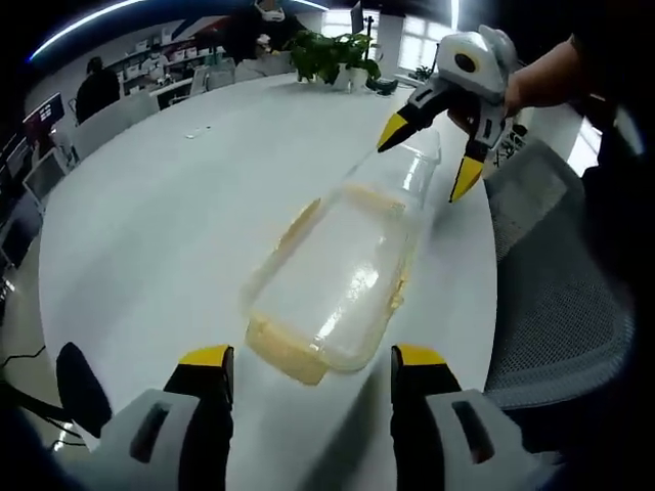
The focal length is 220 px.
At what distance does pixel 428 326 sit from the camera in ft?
0.510

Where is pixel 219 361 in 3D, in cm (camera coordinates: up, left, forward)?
(-5.4, 4.8, 8.3)

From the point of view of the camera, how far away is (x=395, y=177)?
290 mm

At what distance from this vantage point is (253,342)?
0.141 meters

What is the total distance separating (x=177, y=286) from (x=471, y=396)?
8.49 inches

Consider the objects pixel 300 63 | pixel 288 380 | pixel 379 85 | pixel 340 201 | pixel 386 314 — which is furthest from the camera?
pixel 379 85

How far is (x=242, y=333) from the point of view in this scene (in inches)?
5.68

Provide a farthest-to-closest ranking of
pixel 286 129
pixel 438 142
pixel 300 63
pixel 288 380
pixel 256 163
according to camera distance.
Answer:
1. pixel 300 63
2. pixel 438 142
3. pixel 286 129
4. pixel 256 163
5. pixel 288 380

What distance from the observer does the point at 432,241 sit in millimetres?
215

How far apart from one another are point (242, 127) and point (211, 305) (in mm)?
390

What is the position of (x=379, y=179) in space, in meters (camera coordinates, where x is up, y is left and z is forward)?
(0.093, -0.079, 0.282)

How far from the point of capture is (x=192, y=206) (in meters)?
0.228

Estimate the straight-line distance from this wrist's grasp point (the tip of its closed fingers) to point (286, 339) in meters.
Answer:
0.034

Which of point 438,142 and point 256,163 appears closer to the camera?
point 256,163

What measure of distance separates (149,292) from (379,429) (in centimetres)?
22.3

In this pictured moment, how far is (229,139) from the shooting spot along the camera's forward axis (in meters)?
0.349

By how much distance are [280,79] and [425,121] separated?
3.706 ft

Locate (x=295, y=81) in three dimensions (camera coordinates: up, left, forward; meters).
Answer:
(0.842, 0.134, 0.860)

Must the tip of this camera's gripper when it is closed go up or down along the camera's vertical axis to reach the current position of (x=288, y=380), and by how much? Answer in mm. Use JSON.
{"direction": "down", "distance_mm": 40}

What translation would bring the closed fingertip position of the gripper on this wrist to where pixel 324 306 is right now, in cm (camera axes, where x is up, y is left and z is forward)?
(0.4, -0.5, 4.0)

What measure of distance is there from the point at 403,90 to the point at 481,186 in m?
1.112

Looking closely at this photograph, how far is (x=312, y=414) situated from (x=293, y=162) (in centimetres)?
29.9

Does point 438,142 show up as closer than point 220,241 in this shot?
No

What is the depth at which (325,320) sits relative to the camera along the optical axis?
0.514 ft

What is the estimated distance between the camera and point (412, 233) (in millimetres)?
221

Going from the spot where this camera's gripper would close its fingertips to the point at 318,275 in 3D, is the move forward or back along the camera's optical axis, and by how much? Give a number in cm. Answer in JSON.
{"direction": "forward", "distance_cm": 5.7}

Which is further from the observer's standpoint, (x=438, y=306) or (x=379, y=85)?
(x=379, y=85)
